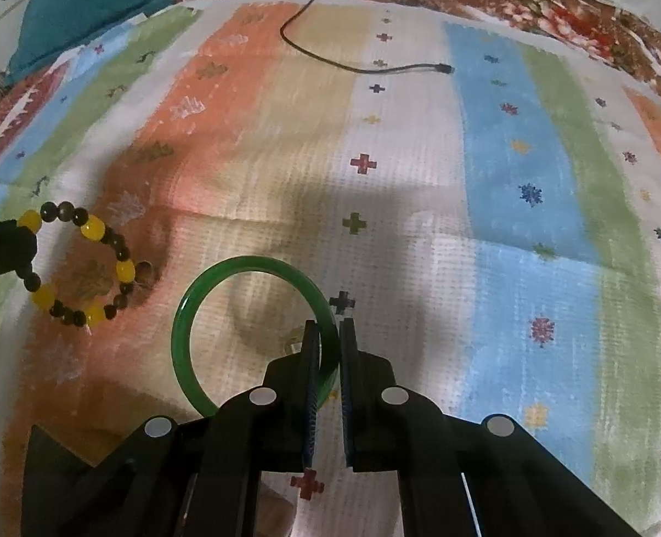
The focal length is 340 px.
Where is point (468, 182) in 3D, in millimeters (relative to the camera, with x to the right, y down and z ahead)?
(110, -67, 246)

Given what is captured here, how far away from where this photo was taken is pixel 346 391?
0.284ft

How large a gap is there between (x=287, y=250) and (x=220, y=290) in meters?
0.053

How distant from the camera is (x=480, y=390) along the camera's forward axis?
0.595ft

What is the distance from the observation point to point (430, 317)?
201mm

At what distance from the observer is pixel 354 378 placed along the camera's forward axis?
3.52 inches

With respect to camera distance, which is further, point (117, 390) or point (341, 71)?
point (341, 71)

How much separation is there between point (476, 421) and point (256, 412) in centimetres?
15.6

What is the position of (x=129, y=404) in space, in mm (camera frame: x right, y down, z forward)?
(-130, 90, 179)

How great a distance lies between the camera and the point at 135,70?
1.116 feet

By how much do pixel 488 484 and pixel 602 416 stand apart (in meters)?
0.204

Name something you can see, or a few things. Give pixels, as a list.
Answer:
- green bangle (209, 288)
- small ring (146, 271)
- bead bracelet (80, 271)

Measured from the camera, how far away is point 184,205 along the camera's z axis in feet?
0.799

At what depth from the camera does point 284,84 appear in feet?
1.000

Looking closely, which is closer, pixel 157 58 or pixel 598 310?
pixel 598 310

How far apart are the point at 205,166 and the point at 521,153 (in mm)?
281

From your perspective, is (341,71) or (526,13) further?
(526,13)

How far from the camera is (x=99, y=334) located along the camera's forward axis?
0.642 ft
